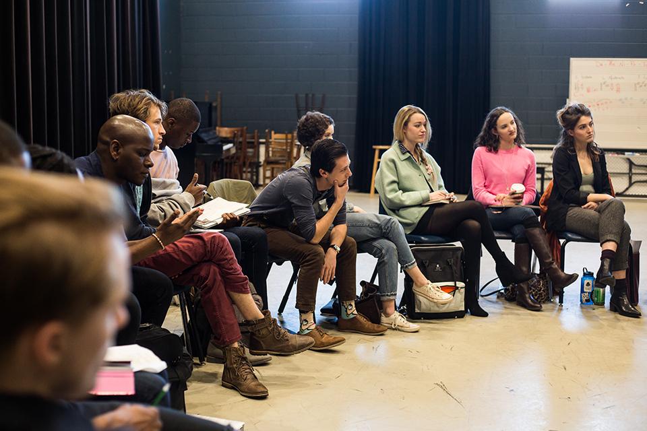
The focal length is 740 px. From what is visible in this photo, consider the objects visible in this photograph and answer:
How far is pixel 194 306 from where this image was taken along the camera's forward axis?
10.2 feet

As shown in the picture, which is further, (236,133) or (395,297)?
(236,133)

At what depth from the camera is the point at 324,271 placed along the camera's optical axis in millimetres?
3488

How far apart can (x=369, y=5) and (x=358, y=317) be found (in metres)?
7.58

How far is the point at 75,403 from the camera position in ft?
3.83

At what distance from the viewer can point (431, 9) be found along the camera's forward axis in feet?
33.3

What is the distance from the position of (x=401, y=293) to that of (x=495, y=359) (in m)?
1.30

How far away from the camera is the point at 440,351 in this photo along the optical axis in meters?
3.35

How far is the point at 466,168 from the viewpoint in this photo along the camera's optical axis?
10.3 metres

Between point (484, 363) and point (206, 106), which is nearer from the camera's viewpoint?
point (484, 363)

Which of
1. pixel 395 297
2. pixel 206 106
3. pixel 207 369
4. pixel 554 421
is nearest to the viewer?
pixel 554 421

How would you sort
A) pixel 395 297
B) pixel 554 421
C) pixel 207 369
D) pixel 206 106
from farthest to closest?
1. pixel 206 106
2. pixel 395 297
3. pixel 207 369
4. pixel 554 421

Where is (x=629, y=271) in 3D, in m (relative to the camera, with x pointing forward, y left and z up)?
(4.10, -1.70, -0.31)

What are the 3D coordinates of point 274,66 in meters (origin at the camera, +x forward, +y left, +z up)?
(10.83, 0.72, 2.19)

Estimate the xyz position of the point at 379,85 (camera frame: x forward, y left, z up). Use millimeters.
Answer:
(10414, -793, 1828)

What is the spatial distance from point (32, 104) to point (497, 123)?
103 inches

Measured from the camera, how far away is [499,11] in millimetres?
10234

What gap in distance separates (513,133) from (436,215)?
0.85 metres

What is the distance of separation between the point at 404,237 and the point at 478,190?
32.8 inches

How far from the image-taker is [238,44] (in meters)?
10.9

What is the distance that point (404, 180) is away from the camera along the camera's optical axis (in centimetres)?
409

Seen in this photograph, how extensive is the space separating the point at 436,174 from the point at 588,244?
258 cm

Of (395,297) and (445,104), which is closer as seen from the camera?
(395,297)
